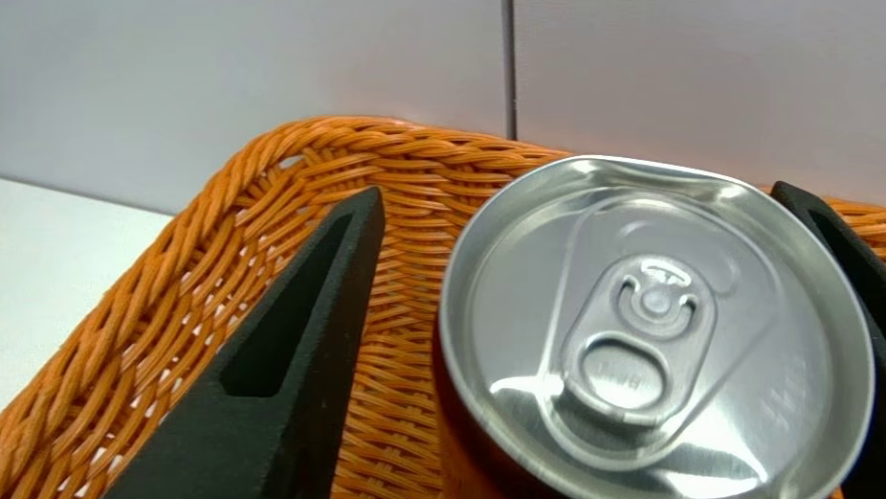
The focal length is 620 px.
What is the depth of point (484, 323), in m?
0.082
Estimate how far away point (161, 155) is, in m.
0.286
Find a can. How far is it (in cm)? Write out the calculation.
Location: (656, 344)
Endpoints: (442, 301), (873, 392)
Size in the image = √((873 − 442)² + (392 − 301)²) = 441 px
Real size ≈ 5.4 cm
Depth = focal length × real size ÷ size in the image = 620 × 5.4 ÷ 441 = 7.6 cm
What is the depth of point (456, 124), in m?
0.218
